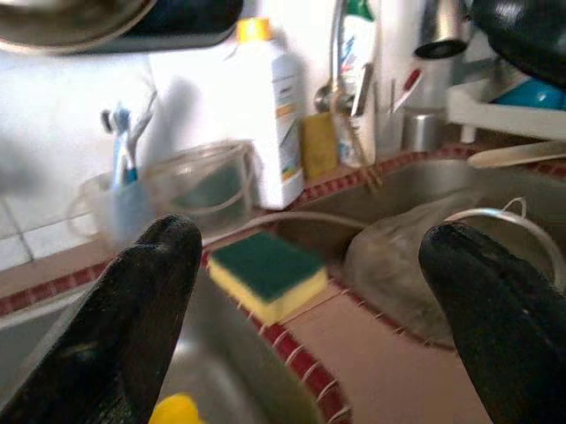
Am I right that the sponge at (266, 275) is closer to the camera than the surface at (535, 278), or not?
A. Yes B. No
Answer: B
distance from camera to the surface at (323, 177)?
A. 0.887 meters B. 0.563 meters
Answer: B
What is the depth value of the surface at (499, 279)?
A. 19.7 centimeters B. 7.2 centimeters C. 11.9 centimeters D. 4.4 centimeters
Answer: B
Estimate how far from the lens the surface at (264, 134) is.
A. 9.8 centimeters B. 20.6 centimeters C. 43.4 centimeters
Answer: C
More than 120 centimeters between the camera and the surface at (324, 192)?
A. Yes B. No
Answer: B
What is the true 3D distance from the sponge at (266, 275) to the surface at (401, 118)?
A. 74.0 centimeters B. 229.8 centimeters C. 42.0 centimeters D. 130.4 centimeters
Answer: C
